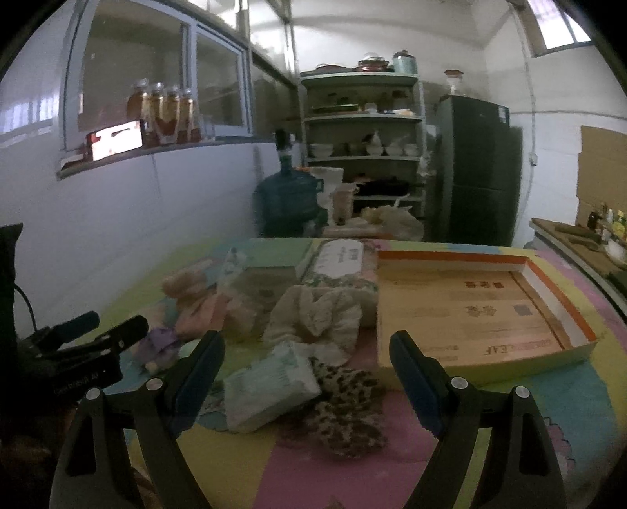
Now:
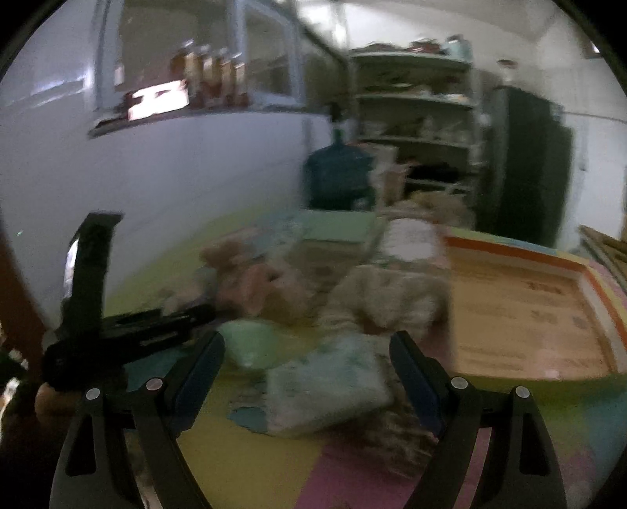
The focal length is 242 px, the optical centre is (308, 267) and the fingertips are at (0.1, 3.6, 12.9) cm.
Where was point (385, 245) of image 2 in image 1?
[316, 266]
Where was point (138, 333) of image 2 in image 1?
[113, 355]
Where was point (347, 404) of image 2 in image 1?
[283, 397]
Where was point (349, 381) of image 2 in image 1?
[282, 378]
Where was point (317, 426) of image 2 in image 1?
[264, 419]
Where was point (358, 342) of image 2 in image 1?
[289, 348]
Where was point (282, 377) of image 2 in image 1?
[234, 382]
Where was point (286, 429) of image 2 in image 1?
[241, 424]
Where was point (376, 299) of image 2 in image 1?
[307, 313]
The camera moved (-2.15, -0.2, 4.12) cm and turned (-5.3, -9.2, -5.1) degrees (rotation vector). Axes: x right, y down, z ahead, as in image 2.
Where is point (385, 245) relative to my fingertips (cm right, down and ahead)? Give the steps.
Match in image 1: (316, 266)
Lens distortion: too large to triangulate
Depth ≈ 23.8 cm
Right of the camera ≈ 7.9 cm
Down from the camera ≈ -2.3 cm
From the fingertips = (right, down, depth) - fingertips = (7.9, -2.3, 23.8) - (0.1, 3.6, 12.9) = (7.8, -5.9, 10.9) cm
Is that point where the fingertips would close? no
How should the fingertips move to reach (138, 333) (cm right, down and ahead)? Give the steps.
Match in image 1: (113, 355)
Lens distortion: too large to triangulate
Depth ≈ 13.7 cm
Right of the camera ≈ -12.1 cm
Down from the camera ≈ 4.7 cm
From the fingertips = (right, down, depth) - fingertips = (-12.1, 4.7, 13.7) - (0.1, 3.6, 12.9) = (-12.2, 1.1, 0.8) cm
Is that point where the fingertips would close? no
